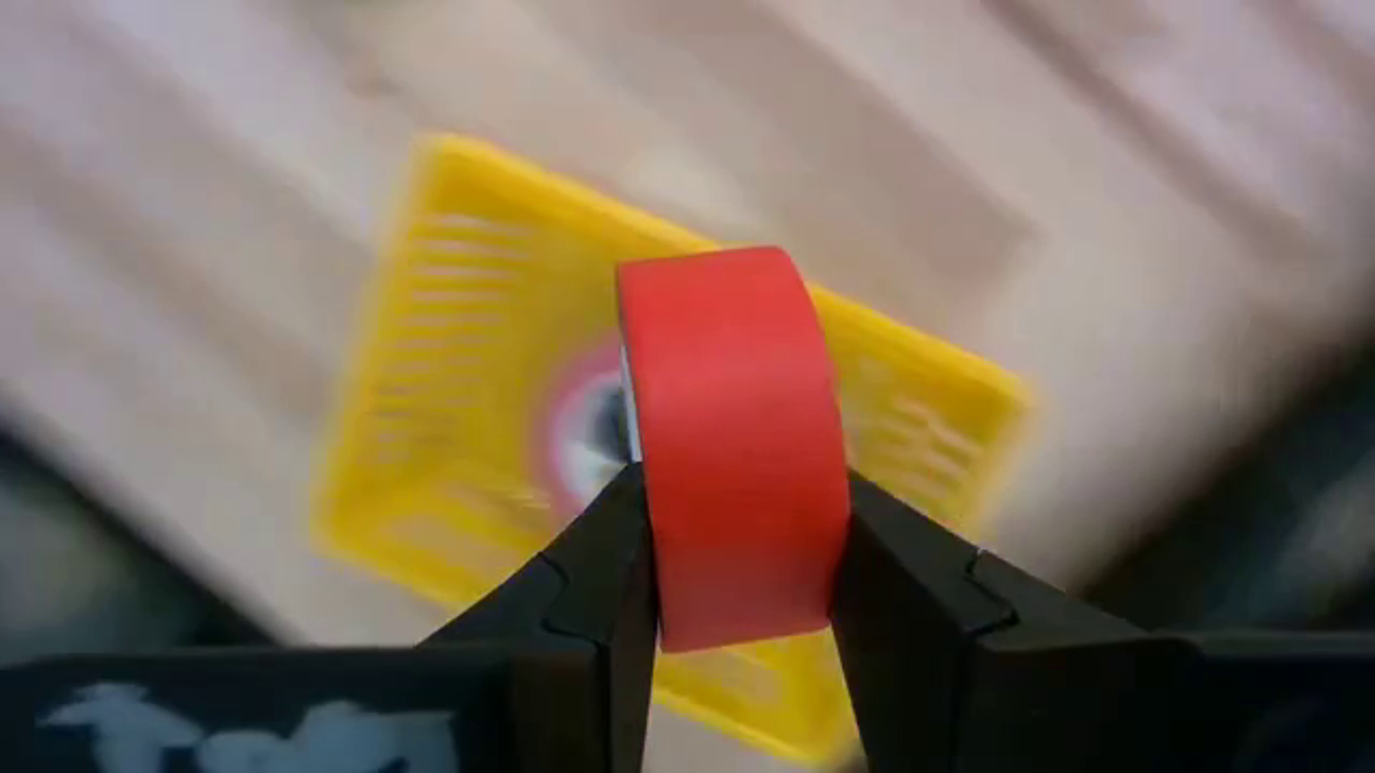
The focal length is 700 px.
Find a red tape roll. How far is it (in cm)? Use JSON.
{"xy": [733, 383], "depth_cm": 8.4}
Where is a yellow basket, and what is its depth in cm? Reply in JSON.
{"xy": [465, 462], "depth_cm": 23.3}
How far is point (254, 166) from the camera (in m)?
0.223
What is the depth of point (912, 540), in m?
0.077
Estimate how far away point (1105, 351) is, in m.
0.210
